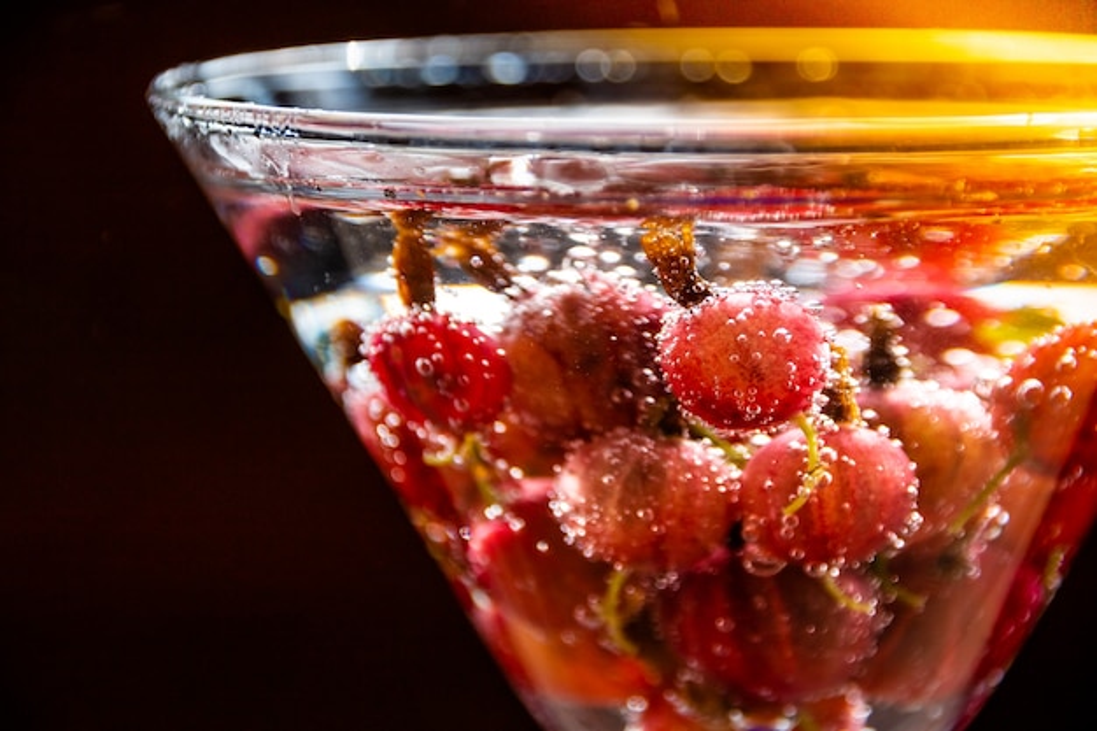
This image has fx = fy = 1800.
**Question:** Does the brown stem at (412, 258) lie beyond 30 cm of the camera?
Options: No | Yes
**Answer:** No

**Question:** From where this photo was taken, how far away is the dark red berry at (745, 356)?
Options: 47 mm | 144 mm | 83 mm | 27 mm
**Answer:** 144 mm

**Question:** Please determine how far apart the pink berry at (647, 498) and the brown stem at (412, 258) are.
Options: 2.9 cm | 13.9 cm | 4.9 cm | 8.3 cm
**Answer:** 2.9 cm

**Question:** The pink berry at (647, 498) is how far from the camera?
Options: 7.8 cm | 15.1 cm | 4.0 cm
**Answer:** 15.1 cm

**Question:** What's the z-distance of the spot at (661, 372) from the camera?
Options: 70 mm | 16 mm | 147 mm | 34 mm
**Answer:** 147 mm

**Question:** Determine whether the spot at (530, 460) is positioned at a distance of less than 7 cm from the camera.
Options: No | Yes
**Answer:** No

